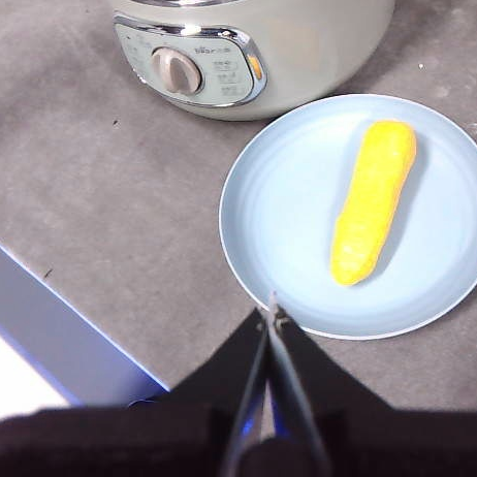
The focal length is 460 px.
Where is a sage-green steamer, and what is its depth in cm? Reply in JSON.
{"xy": [313, 43], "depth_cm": 33.7}
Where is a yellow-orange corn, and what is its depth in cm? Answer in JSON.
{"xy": [374, 202], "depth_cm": 32.8}
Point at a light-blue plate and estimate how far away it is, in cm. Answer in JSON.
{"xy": [262, 209], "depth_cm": 37.0}
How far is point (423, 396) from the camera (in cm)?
29.5
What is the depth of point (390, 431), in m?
0.055
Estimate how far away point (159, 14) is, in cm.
31.3
